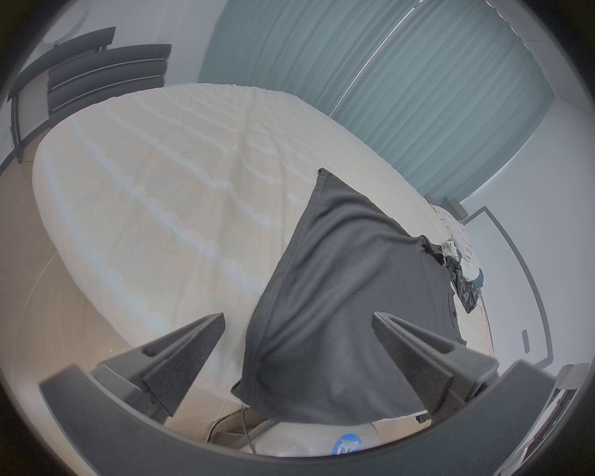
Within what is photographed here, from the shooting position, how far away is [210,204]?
6.61 inches

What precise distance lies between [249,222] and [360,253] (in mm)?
172

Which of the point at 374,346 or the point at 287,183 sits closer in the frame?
the point at 374,346

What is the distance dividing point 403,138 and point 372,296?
1684 millimetres

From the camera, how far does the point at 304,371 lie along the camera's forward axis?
118 mm

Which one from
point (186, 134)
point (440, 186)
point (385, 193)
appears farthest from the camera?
point (440, 186)

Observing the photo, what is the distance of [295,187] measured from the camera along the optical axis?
26.5cm

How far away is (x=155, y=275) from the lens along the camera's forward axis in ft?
0.343

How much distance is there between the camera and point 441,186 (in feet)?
4.429

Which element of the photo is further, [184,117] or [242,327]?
[184,117]

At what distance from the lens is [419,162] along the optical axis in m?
1.287

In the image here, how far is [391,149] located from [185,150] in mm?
1718

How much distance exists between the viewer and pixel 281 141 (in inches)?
13.55

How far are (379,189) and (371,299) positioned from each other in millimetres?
446

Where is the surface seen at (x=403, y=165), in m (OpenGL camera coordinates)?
(1.084, 0.740, -1.363)

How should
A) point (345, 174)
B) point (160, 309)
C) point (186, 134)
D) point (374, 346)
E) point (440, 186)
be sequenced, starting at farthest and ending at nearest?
point (440, 186)
point (345, 174)
point (186, 134)
point (374, 346)
point (160, 309)

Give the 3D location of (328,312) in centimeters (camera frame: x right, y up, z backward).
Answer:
(3.4, -7.9, -16.1)

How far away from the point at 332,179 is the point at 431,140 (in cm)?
164.0

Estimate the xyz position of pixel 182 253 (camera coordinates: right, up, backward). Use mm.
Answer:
(-103, -14, -126)

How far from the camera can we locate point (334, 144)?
0.569 meters

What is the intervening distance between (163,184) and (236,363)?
200mm

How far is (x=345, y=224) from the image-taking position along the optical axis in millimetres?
263

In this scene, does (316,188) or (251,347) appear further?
(316,188)
